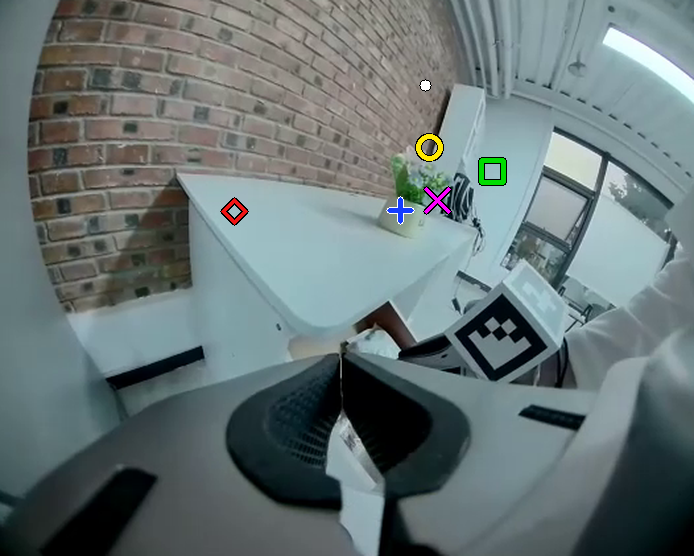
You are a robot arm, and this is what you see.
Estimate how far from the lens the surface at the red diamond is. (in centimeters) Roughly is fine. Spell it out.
Twenty-seven centimetres

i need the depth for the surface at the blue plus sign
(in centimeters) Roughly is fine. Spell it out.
Forty-two centimetres

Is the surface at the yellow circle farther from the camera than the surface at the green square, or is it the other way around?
The surface at the green square

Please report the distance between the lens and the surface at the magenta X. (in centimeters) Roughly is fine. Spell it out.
Thirty-seven centimetres

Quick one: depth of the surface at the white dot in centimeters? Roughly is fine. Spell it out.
Ninety-six centimetres

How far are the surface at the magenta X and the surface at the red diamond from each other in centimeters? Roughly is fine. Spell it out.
Thirty-seven centimetres

